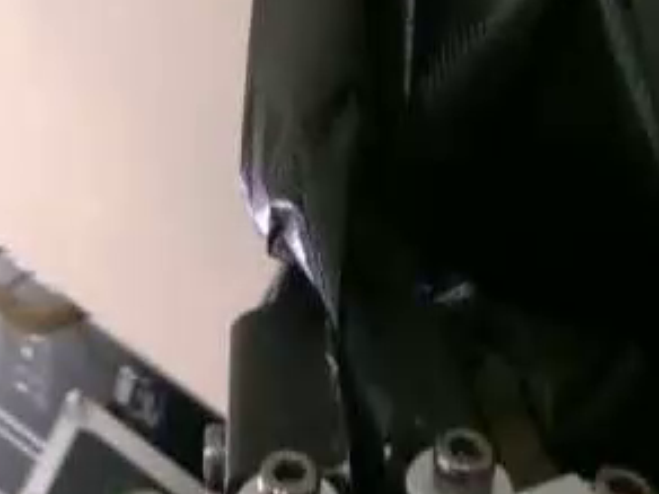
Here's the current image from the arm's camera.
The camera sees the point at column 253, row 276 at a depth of 0.565 m.
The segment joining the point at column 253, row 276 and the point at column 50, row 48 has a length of 0.194 m.
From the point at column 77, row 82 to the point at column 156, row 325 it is 0.219 m.
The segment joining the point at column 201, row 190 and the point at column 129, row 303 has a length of 0.184 m.
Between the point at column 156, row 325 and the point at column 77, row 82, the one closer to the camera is the point at column 77, row 82.
